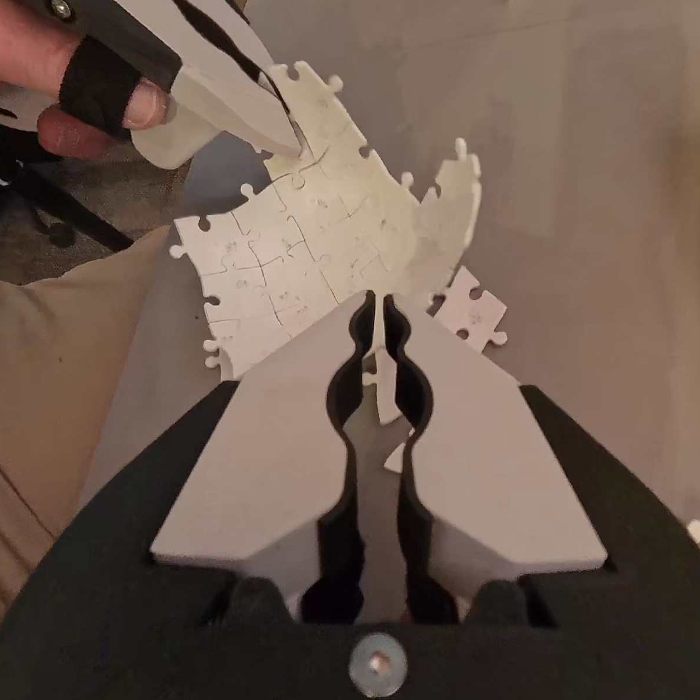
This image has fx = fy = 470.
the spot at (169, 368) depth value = 24.5 centimetres
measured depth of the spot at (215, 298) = 23.8 centimetres
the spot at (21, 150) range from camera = 63.3 centimetres
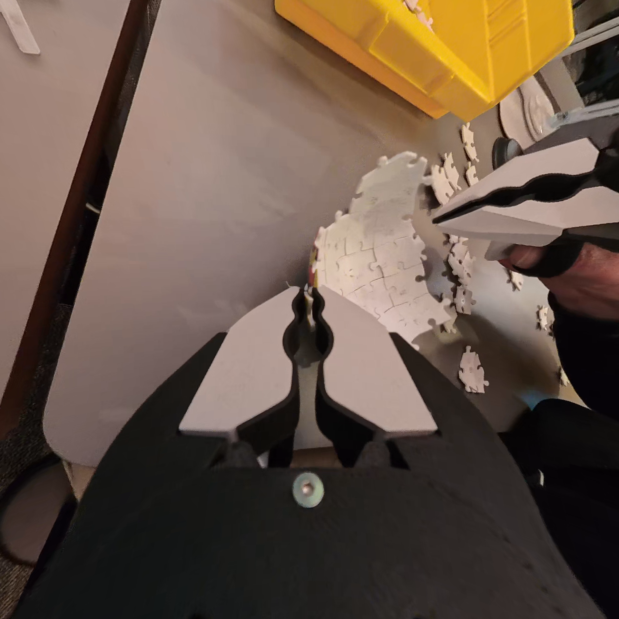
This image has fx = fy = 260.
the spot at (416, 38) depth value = 17.7 centimetres
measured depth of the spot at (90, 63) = 13.1 centimetres
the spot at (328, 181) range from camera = 19.4 centimetres
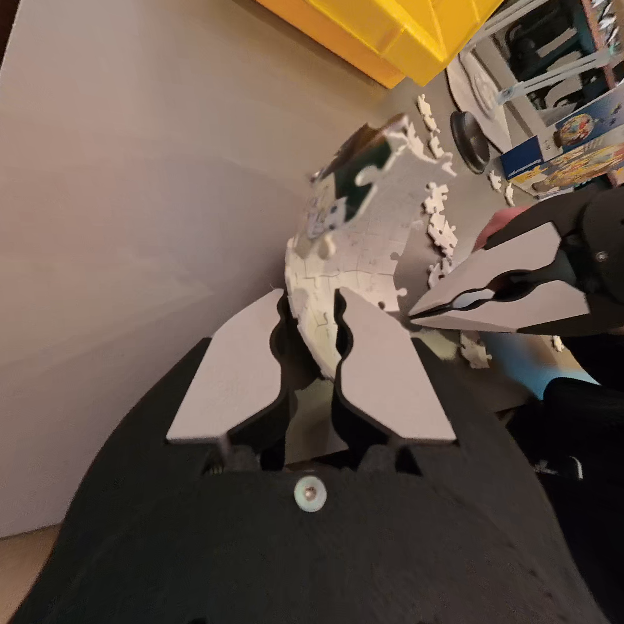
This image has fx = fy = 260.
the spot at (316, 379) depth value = 15.1 centimetres
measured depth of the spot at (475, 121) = 36.6 centimetres
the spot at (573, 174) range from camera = 46.3 centimetres
